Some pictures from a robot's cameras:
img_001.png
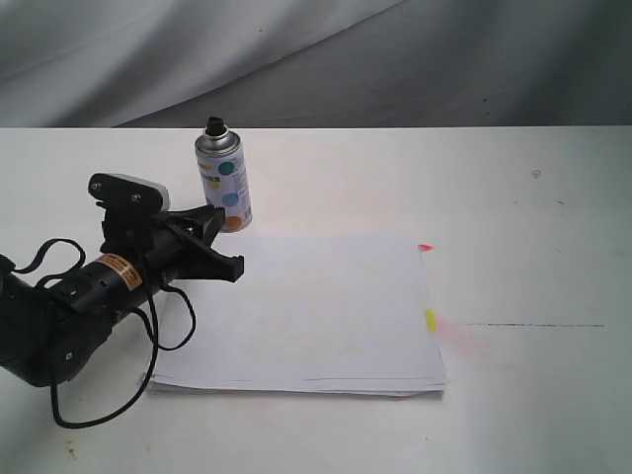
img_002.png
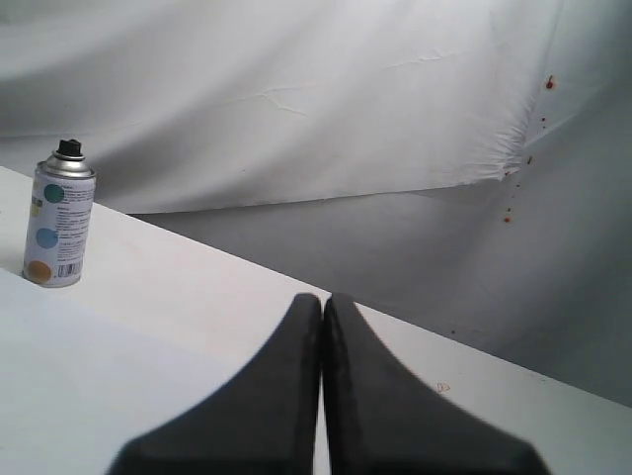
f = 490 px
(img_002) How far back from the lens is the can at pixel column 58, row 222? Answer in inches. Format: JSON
{"value_in": 20.0}

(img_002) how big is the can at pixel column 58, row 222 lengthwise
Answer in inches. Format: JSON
{"value_in": 6.4}

